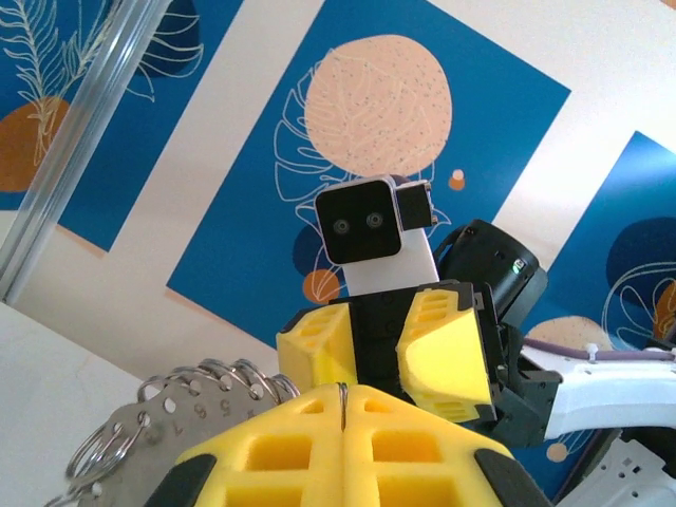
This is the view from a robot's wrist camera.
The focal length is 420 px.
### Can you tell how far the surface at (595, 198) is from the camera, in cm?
approx. 67.9 centimetres

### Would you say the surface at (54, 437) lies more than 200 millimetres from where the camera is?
yes

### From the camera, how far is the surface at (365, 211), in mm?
approx. 218 millimetres

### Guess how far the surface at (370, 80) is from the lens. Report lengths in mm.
approx. 666 millimetres

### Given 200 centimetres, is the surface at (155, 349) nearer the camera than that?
yes

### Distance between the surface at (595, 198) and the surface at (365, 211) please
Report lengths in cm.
approx. 62.0 centimetres

